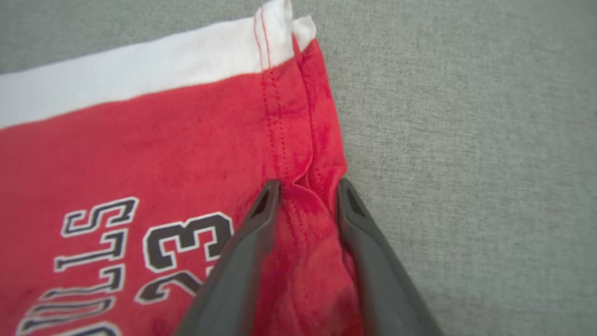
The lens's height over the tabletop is 3.8 inches.
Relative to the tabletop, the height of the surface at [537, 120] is 0.0 inches.
